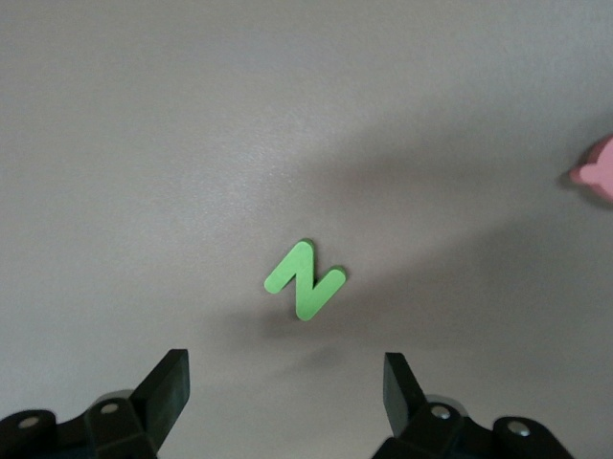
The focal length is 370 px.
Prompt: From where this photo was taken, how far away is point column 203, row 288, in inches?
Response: approx. 7.7 in

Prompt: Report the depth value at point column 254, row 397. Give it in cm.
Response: approx. 20.1 cm

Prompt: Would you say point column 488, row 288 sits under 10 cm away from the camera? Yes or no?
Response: no

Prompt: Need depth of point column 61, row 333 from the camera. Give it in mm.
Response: approx. 211 mm

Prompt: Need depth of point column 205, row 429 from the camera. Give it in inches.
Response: approx. 8.2 in

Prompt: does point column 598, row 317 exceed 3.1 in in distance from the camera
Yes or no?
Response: yes

